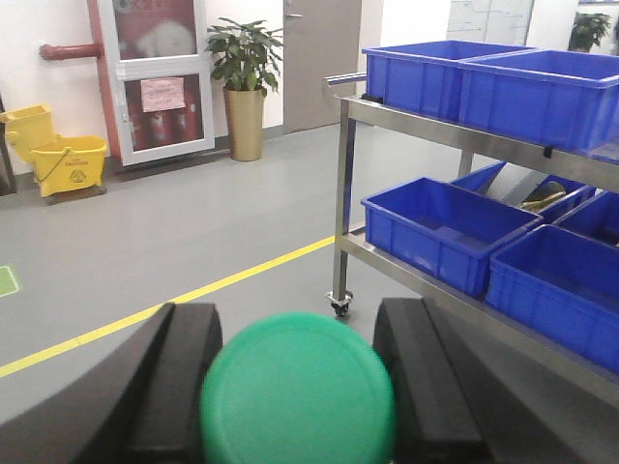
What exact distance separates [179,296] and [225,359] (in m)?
2.03

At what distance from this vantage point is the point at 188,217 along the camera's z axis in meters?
2.74

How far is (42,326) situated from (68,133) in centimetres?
164.8

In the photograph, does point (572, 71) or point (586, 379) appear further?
point (572, 71)

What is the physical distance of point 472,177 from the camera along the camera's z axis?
1858 mm

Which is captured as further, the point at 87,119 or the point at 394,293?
the point at 87,119

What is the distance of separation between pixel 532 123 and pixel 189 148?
2.71m

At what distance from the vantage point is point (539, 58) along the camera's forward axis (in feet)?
4.73

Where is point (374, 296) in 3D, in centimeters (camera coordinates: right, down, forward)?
(32.7, 36.2, 203.6)

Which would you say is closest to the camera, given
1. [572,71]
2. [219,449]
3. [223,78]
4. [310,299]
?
[219,449]

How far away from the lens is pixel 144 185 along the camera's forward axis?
319.1 cm

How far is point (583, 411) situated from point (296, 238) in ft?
4.75

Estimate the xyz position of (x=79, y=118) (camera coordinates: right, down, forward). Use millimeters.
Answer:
(-1413, -602, 3131)

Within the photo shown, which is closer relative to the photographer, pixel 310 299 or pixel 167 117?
pixel 310 299

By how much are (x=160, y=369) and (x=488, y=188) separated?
193.6 cm

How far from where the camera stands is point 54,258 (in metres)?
2.33

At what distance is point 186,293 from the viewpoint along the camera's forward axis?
2058mm

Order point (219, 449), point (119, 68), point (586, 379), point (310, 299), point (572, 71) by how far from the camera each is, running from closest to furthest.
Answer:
point (219, 449) < point (586, 379) < point (572, 71) < point (310, 299) < point (119, 68)

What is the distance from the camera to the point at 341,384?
0.297 feet

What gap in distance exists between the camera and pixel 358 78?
1.56 meters

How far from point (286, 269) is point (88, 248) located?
3.326 feet

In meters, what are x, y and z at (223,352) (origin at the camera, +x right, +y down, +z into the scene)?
(-0.014, 0.028, 0.094)

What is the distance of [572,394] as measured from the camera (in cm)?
154.2
